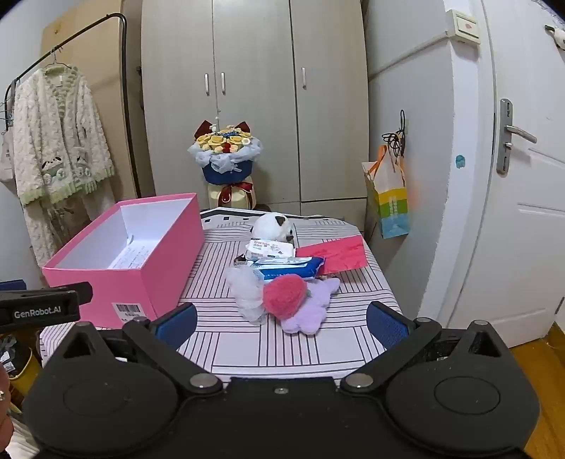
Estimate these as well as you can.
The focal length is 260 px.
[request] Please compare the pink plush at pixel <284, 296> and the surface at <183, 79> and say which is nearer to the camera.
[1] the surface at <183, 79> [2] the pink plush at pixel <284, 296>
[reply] [2]
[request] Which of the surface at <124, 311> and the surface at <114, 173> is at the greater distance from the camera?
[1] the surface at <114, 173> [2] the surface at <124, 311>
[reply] [1]
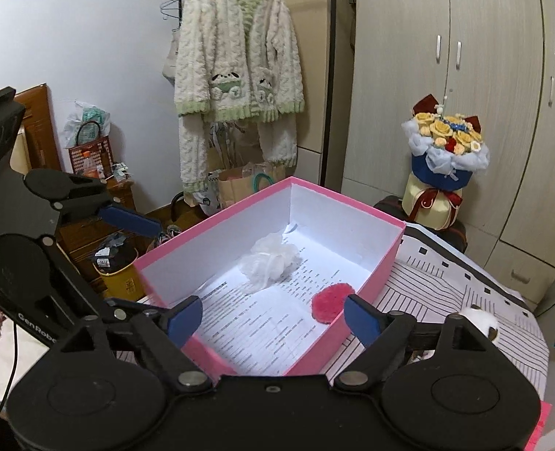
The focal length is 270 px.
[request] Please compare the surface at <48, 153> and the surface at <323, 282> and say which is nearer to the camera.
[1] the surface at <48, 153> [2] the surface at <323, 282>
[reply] [2]
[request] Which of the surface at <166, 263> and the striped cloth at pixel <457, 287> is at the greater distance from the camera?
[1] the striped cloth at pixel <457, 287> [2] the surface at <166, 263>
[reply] [1]
